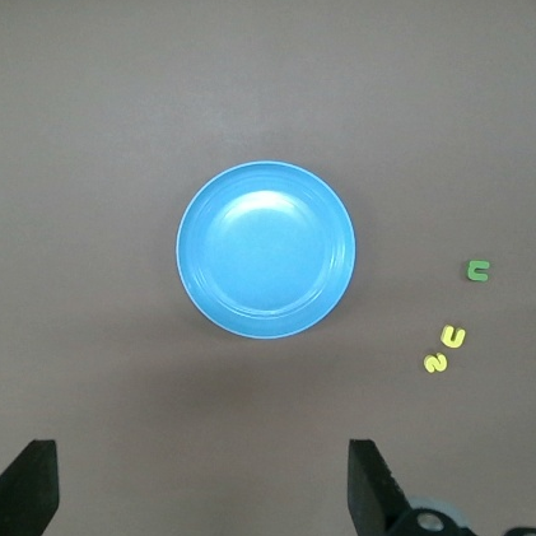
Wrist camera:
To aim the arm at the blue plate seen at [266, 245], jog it 4.5 cm right and 4.9 cm up.
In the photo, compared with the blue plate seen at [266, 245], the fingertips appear lower.
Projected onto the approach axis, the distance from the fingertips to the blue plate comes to 40.5 cm.
